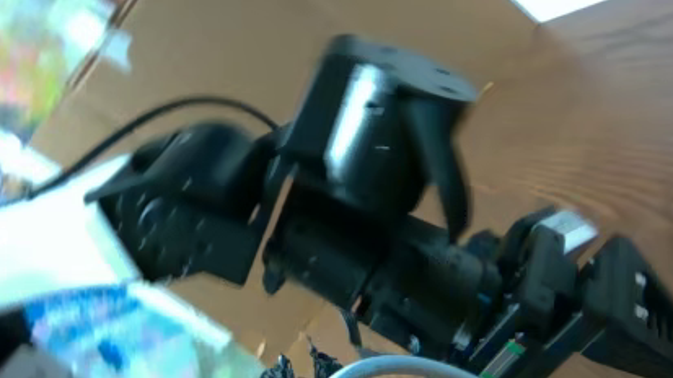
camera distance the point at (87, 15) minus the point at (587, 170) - 11.0 inches.
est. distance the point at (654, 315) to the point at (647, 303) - 0.2 inches.
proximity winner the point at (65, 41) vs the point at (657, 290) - The point at (657, 290).
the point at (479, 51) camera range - 39.5 inches.
